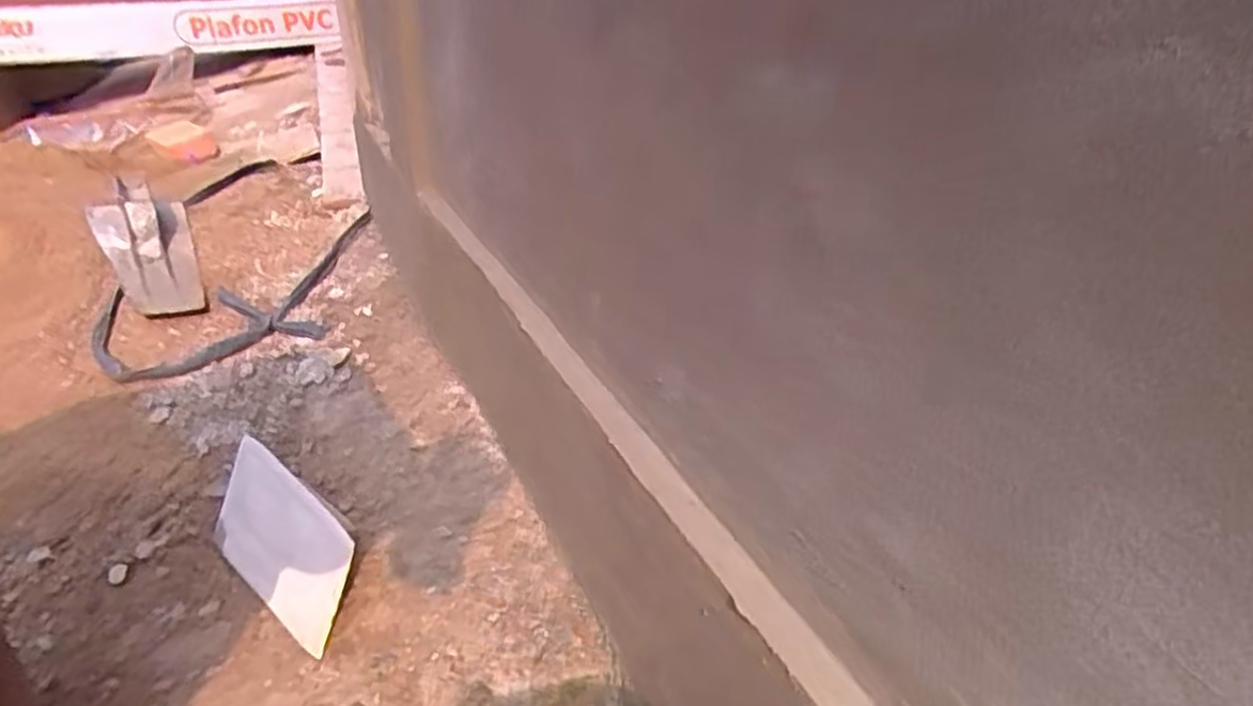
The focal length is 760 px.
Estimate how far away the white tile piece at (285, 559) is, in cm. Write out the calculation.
Edges: (246, 435), (321, 658)
Physical span: about 15.8 cm
Span in pixels = sqrt((321 - 246)^2 + (658 - 435)^2) = 235 px
Depth = focal length * physical span / span in pixels = 760 * 15.8 / 235 = 51.1 cm
